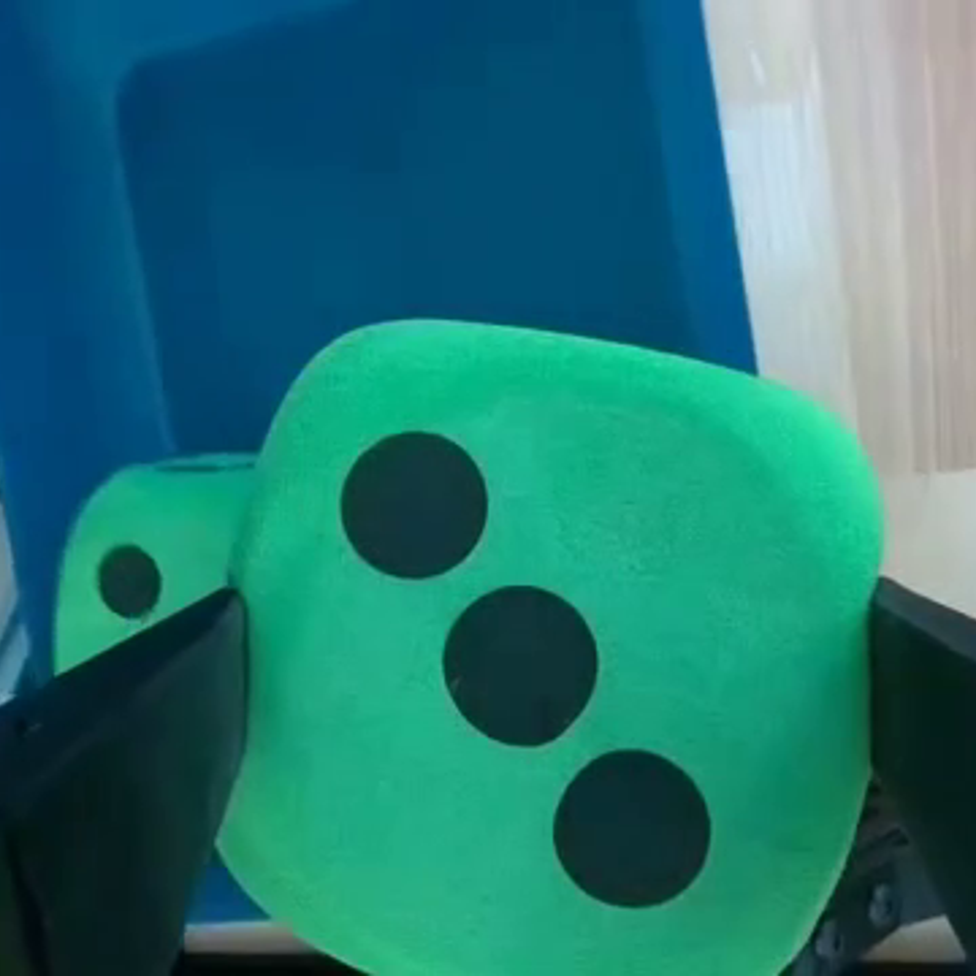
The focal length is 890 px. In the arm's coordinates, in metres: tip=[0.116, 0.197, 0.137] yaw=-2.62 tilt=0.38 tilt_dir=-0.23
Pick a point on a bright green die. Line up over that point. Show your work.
Bright green die: at (559, 679)
Going straight down, the gripper lands at: (568, 633)
Offset right in the picture ≈ 0.001 m
Offset up in the picture ≈ -0.002 m
Picture right, in the arm's axes = (cos(yaw), sin(yaw)) = (cos(-2.62), sin(-2.62)) = (-0.867, -0.498)
Picture up, in the arm's axes = (-sin(yaw), cos(yaw)) = (0.498, -0.867)
Move = offset right * picture right + offset up * picture up = 0.001 * (-0.867, -0.498) + (-0.002) * (0.498, -0.867) = (-0.002, 0.001) m
Target = tip + move = (0.116, 0.197) + (-0.002, 0.001) = (0.114, 0.198) m
Length of the move = sqrt((-0.002)^2 + 0.001^2) = 0.002 m
Lined up before moving (within 0.02 m)? 0.002 < 0.02, so yes
